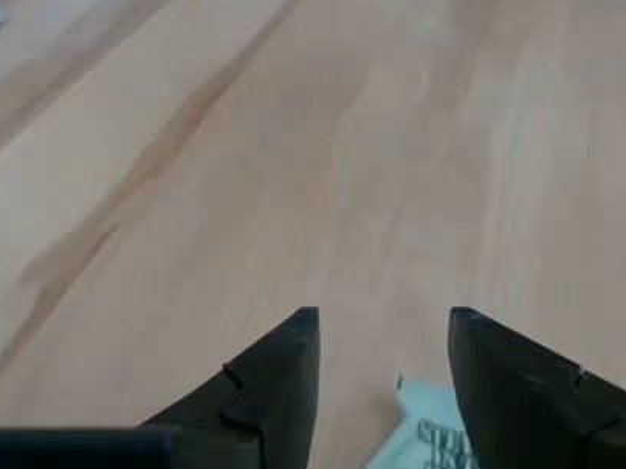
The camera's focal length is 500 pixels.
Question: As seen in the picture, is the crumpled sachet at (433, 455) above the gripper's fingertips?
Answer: No.

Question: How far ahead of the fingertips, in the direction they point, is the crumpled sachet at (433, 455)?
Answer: 0.016 m.

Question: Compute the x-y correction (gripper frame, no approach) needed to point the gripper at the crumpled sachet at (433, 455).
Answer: Right by 0.018 m, down by 0.052 m.

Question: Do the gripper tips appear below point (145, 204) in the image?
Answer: Yes.

